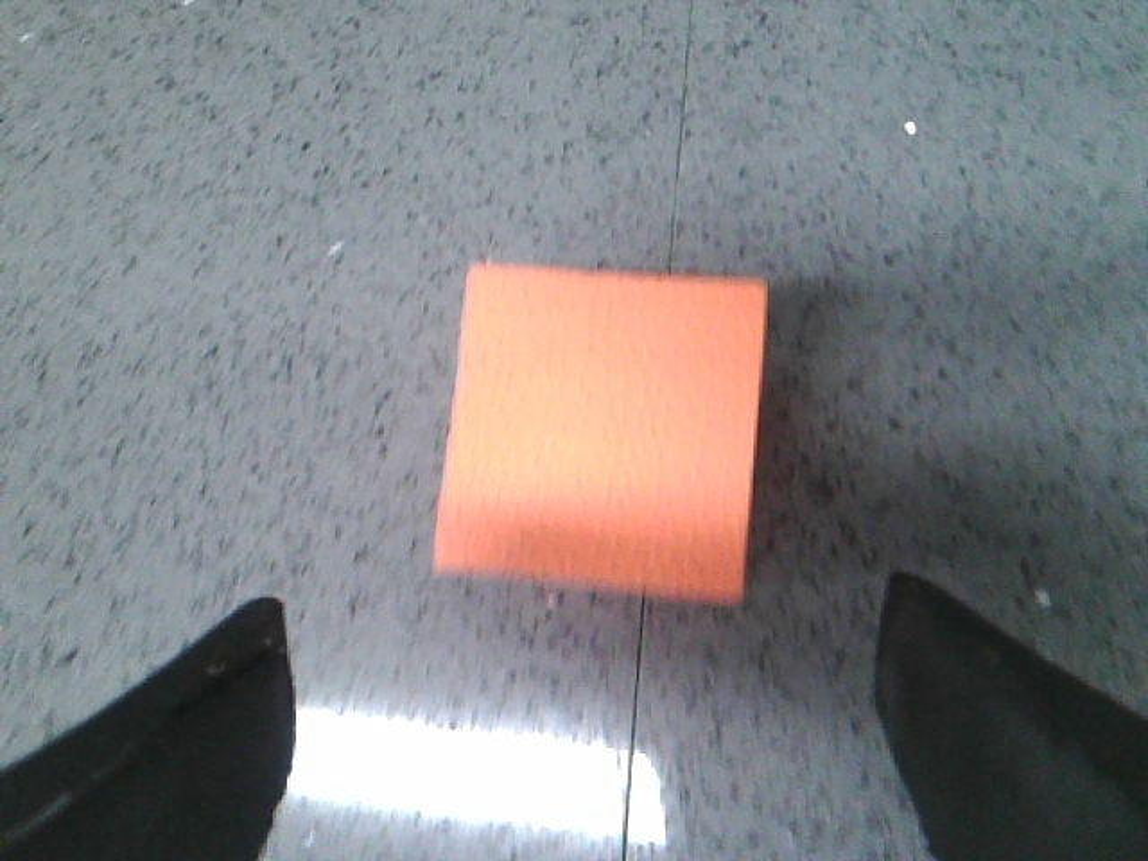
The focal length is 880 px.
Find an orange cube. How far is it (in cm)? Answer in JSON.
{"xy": [605, 429], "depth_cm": 17.2}
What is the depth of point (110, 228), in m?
0.264
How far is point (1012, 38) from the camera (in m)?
0.239
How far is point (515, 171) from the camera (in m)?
0.250
